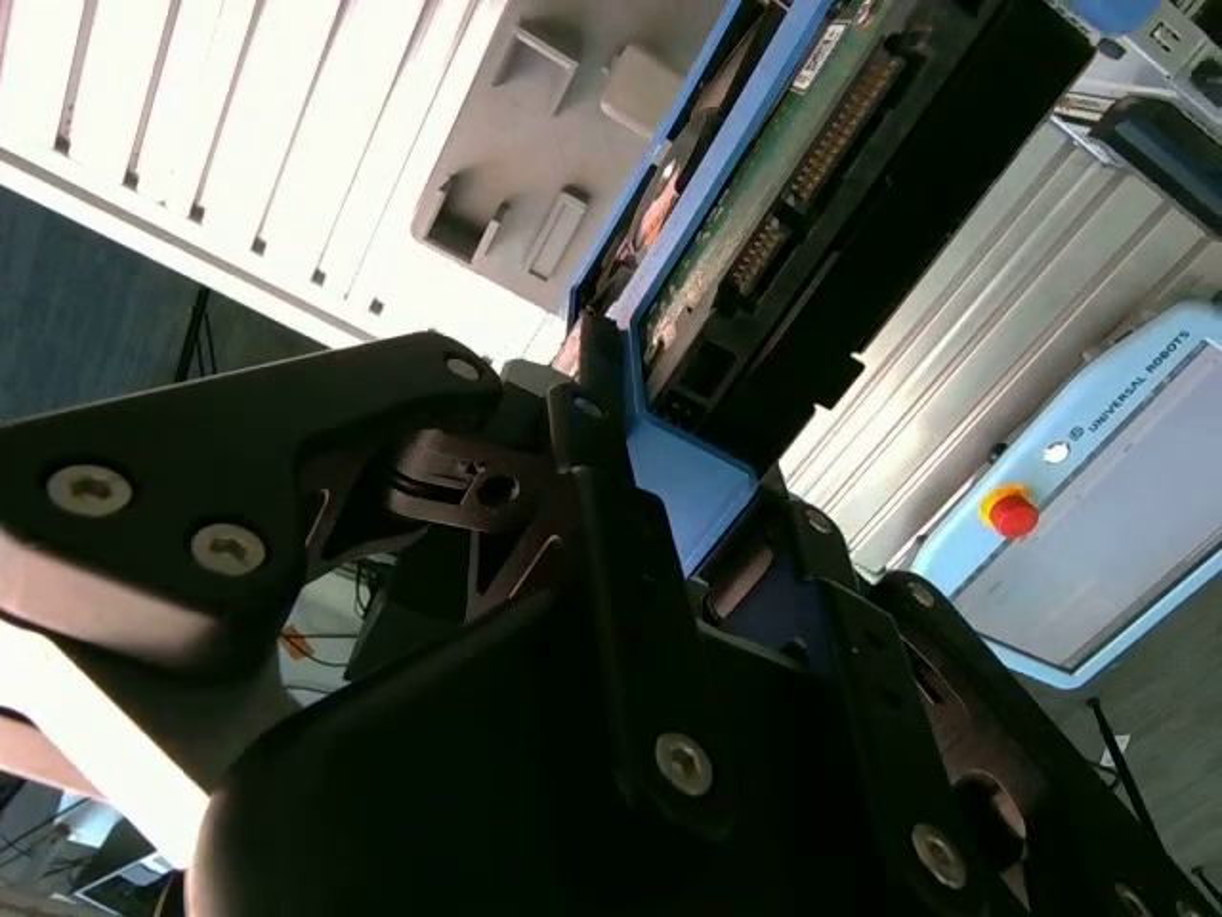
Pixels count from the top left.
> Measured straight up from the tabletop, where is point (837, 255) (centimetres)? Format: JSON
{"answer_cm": 36.2}
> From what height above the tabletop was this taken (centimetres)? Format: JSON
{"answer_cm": 47.9}
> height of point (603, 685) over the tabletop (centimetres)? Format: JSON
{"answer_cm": 42.9}
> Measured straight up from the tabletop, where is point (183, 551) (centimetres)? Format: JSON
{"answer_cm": 42.6}
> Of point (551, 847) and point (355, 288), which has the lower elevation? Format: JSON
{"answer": "point (355, 288)"}
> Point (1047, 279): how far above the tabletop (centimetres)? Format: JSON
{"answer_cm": 0.0}
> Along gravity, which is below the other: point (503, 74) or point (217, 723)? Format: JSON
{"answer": "point (503, 74)"}
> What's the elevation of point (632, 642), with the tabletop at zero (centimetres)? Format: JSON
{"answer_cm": 42.3}
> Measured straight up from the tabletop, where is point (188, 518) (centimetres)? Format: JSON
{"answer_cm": 42.2}
